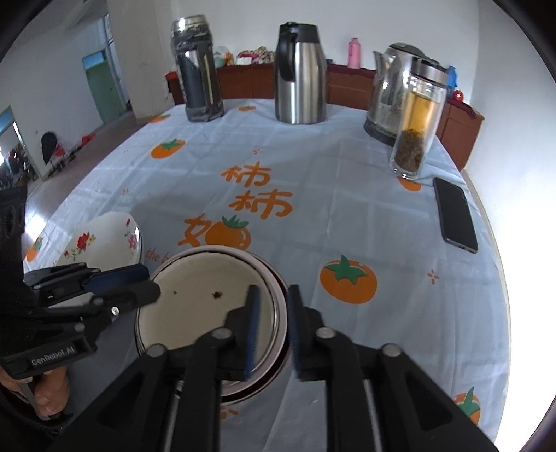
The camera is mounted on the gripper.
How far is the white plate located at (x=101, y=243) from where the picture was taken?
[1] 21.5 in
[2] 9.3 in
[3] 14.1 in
2
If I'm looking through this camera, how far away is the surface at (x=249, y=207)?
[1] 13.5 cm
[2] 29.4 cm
2
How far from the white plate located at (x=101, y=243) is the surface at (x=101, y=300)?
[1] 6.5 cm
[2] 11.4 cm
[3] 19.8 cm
3
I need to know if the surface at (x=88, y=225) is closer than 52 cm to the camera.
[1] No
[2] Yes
2
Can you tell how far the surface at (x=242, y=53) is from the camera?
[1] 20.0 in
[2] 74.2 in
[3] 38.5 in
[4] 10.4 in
2
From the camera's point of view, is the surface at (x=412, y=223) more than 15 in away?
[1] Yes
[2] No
2
